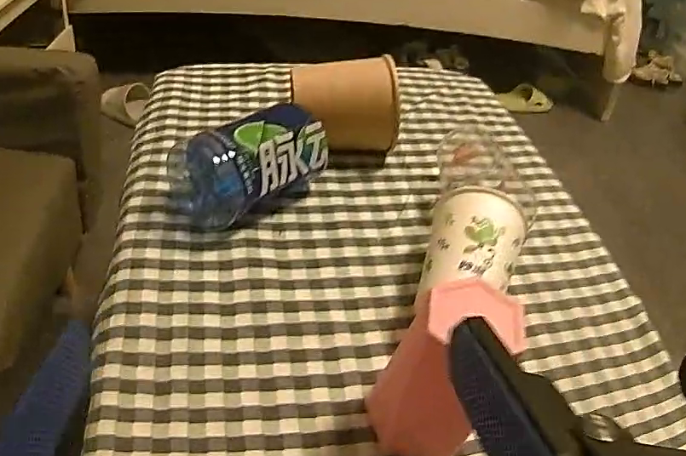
Question: Making a two-panel strip of the pink hexagonal cup @ (416, 414) and the blue bottle @ (245, 164) arranged as they are in the photo, which panel goes on the left, the pink hexagonal cup @ (416, 414) or the blue bottle @ (245, 164)?
Answer: The blue bottle.

Question: Would a depth camera at this viewpoint give the pink hexagonal cup @ (416, 414) a greater depth reading than the brown paper cup @ (354, 95)?
Answer: No.

Question: Suppose the lens is sharp at the distance of the pink hexagonal cup @ (416, 414). Is the blue bottle @ (245, 164) blurry from being in front of the focus or behind the focus?
Answer: Behind the focus.

Question: Someone told to hand over the left one of the brown paper cup @ (354, 95) and the blue bottle @ (245, 164), as seen in this photo, gives the brown paper cup @ (354, 95). Was that wrong?
Answer: Yes.

Question: Rejecting the object shown higher in the frame, which of the pink hexagonal cup @ (416, 414) or the brown paper cup @ (354, 95) would be chosen?
Answer: The pink hexagonal cup.

Question: If you pan a magnifier downward starting at the photo's top edge, which of the blue bottle @ (245, 164) or the brown paper cup @ (354, 95) does it pass over first?
Answer: The brown paper cup.

